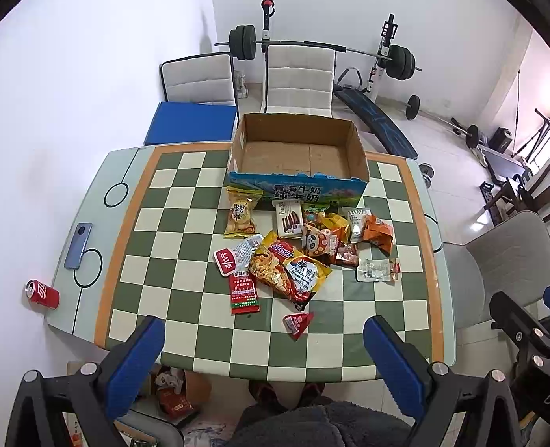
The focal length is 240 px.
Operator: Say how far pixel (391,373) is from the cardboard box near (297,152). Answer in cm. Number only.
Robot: 67.1
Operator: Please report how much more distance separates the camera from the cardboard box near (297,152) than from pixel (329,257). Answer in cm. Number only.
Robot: 19.9
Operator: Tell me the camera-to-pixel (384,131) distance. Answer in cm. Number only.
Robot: 165.7
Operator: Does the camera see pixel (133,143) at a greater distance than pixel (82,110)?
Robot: Yep.
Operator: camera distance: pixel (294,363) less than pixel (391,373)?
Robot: Nope.
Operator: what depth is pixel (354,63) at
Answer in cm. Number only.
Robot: 174.8
